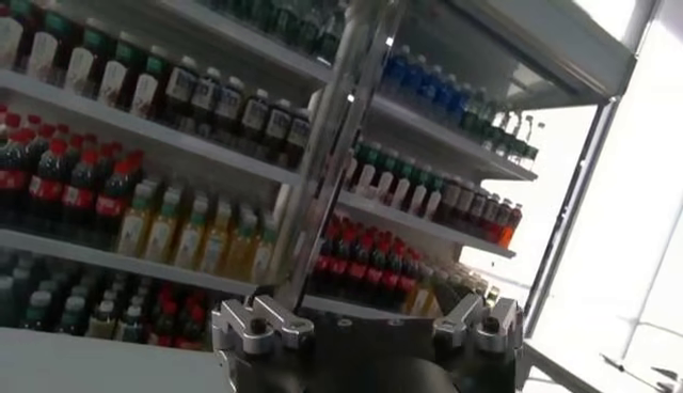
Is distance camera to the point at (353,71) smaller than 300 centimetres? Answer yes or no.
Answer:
Yes
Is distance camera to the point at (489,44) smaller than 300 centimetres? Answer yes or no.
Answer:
Yes
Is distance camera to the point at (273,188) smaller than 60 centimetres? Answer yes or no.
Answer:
No
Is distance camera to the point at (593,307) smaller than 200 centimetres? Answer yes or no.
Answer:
No
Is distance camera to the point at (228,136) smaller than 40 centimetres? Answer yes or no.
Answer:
No
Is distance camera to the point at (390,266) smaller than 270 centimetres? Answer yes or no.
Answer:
Yes
